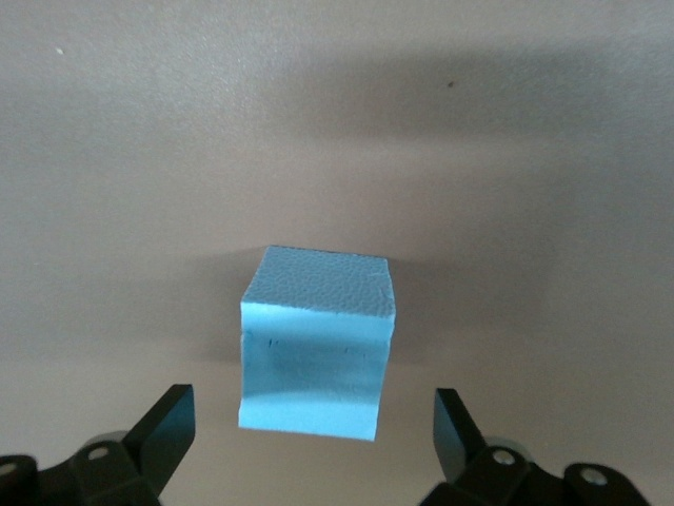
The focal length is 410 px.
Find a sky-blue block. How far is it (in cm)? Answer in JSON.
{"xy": [317, 308], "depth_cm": 14.6}
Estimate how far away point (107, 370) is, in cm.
22.9
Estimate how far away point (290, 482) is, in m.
0.258
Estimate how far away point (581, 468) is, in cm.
10.0
